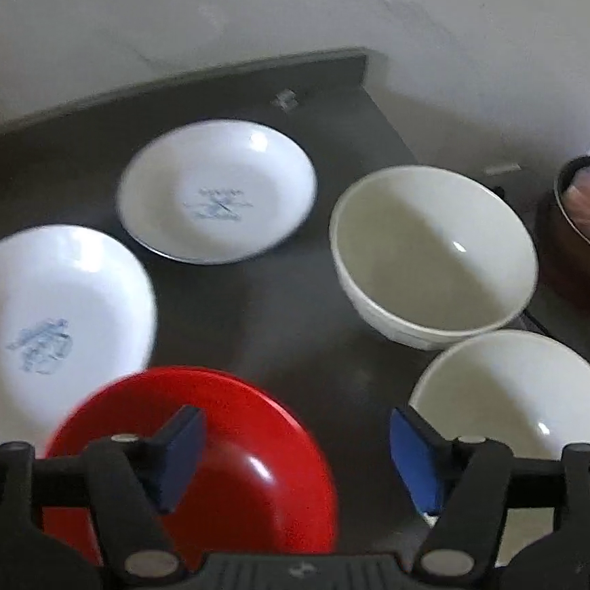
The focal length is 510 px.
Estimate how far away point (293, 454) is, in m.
0.282
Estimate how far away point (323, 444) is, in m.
0.350
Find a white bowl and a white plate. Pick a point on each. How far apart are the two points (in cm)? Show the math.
White bowl: pixel (435, 261), depth ≈ 43.0 cm
White plate: pixel (220, 190), depth ≈ 46.7 cm
Difference across the image ≈ 20.5 cm
Depth difference = 46.7 − 43.0 = 3.7 cm
Total distance = √(difference across the image² + depth difference²) = √(20.5² + 3.7²) = 20.8 cm
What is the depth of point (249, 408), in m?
0.295
